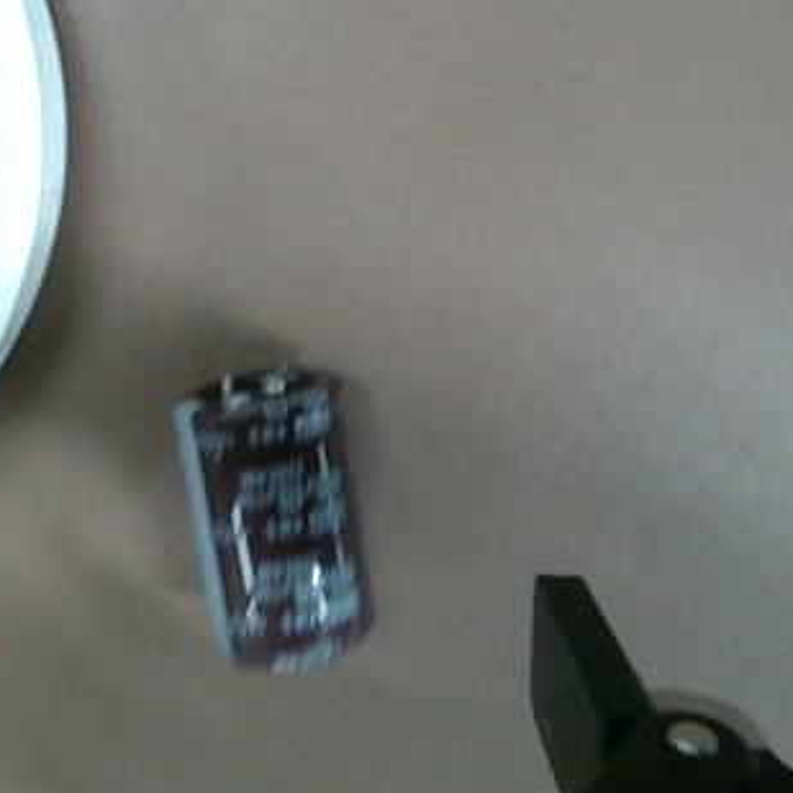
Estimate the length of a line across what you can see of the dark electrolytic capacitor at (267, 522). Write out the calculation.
Real size ≈ 2.7 cm
Endpoints: (195, 534), (350, 509)
Size in pixels = √((350 - 195)² + (534 - 509)²) = 157 px
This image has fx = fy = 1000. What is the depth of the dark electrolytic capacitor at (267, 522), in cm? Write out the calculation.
Depth = focal length · real size / size in pixels = 1000 · 2.7 / 157 = 17.2 cm
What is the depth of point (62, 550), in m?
0.194
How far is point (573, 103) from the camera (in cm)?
19.2
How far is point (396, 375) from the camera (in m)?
0.195
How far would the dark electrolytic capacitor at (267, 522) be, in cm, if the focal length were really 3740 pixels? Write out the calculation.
Depth = focal length · real size / size in pixels = 3740 · 2.7 / 157 = 64.3 cm
